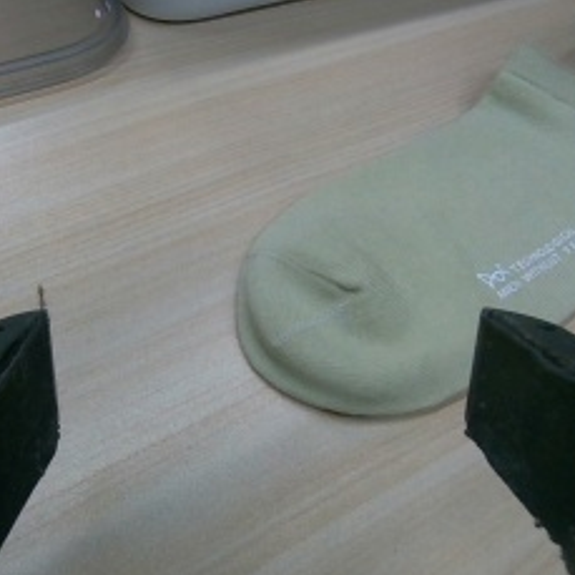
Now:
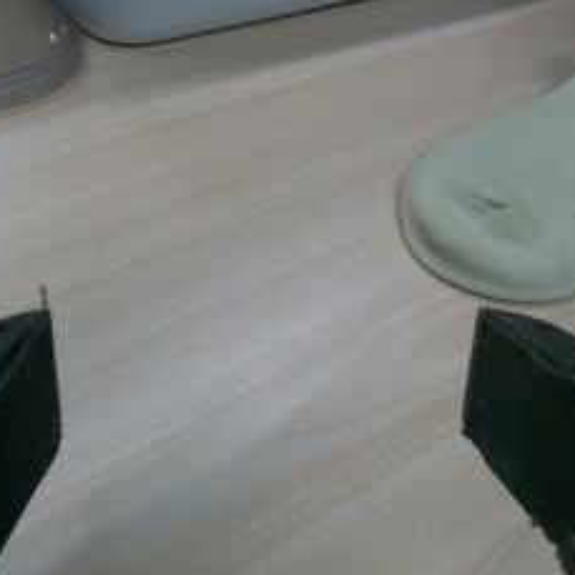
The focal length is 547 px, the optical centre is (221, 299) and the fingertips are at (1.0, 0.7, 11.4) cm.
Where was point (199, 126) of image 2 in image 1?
[244, 104]
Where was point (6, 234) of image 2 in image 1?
[55, 210]
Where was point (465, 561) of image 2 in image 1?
[488, 569]
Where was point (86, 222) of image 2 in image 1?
[133, 198]
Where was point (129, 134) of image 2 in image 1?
[174, 111]
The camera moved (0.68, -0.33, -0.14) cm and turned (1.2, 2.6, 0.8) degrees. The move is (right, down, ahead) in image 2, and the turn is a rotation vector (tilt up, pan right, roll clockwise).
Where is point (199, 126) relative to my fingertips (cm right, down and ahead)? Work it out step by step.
Match in image 1: (244, 104)
Lens distortion: small
Corrected for the turn = (244, 104) rotated by (-1.2, -2.6, -0.8) degrees = (216, 117)
Parallax in x = 216 − 199 = 17 px
Pixels from centre = 216 − 221 = -5 px
Depth = (focal length × move right − pixels from centre × move ahead) / parallax = (547 × 0.68 − (-5) × (-0.14)) / 17 = (371.96 − 0.7) / 17 = 371.26 / 17 = 21.8 cm
Right of the camera = (x − centre x) × depth / focal length = (199 − 221) × 21.8 / 547 = -0.9 cm
Down from the camera = (y − centre y) × depth / focal length = (126 − 299) × 21.8 / 547 = -6.9 cm
Offset = (right, down, depth) − fingertips = (-0.9, -6.9, 21.8) − (1.0, 0.7, 11.4) = (-1.9, -7.6, 10.4) cm
Between the fingers? no
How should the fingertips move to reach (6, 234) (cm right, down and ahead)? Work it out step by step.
Match in image 1: (55, 210)
Lens distortion: small
Corrected for the turn = (55, 210) rotated by (-1.2, -2.6, -0.8) degrees = (27, 223)
Parallax in x = 27 − 6 = 21 px
Pixels from centre = 27 − 221 = -194 px
Depth = (focal length × move right − pixels from centre × move ahead) / parallax = (547 × 0.68 − (-194) × (-0.14)) / 21 = (371.96 − 27.16) / 21 = 344.8 / 21 = 16.4 cm
Right of the camera = (x − centre x) × depth / focal length = (6 − 221) × 16.4 / 547 = -6.4 cm
Down from the camera = (y − centre y) × depth / focal length = (234 − 299) × 16.4 / 547 = -1.9 cm
Offset = (right, down, depth) − fingertips = (-6.4, -1.9, 16.4) − (1.0, 0.7, 11.4) = (-7.4, -2.6, 5.0) cm
Between the fingers? no
